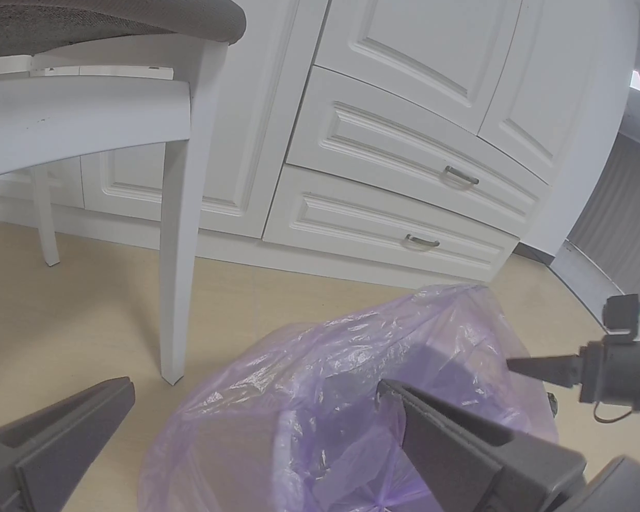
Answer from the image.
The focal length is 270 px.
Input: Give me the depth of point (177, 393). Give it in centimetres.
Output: About 32.5 centimetres
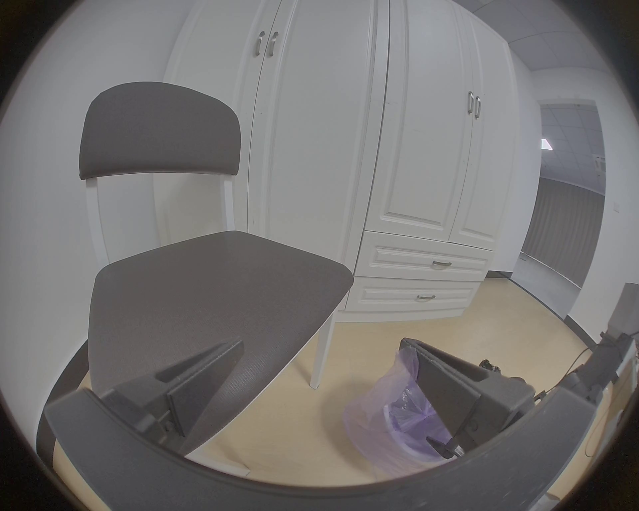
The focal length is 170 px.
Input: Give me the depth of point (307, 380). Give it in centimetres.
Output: About 49.7 centimetres
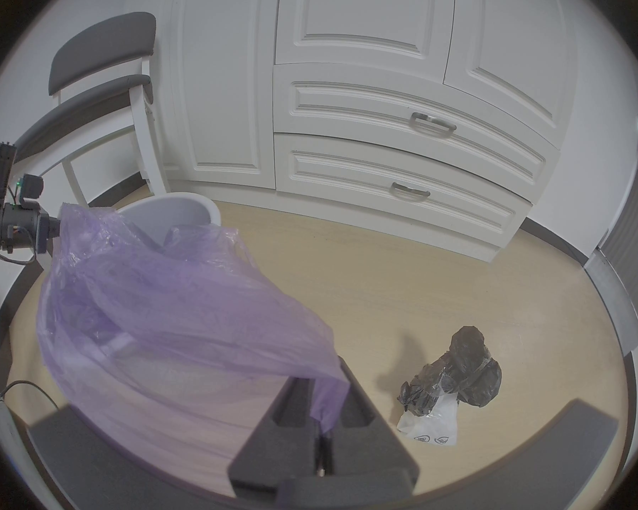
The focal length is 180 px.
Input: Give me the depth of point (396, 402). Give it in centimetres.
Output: About 24.1 centimetres
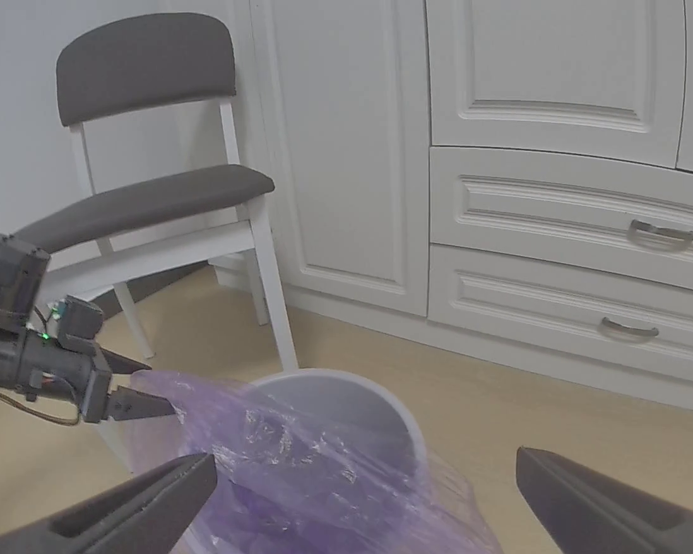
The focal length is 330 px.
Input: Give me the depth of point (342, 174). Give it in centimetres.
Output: About 67.2 centimetres
